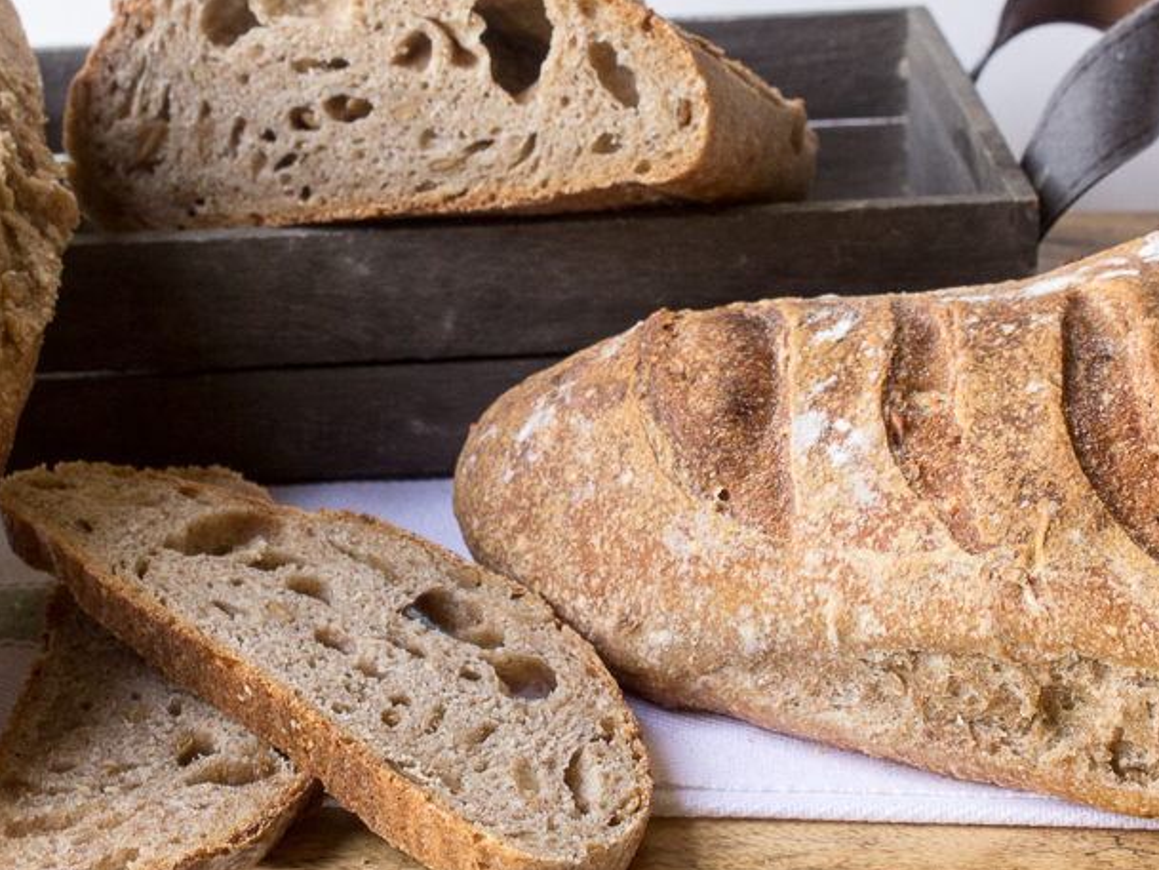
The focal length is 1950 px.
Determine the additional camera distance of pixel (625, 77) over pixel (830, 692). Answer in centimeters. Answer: approximately 7.7 cm
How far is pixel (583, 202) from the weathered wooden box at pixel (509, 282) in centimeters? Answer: approximately 2.4 cm
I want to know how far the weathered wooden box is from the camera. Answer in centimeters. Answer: approximately 43.6 cm
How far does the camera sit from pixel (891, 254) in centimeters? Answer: approximately 42.3 cm
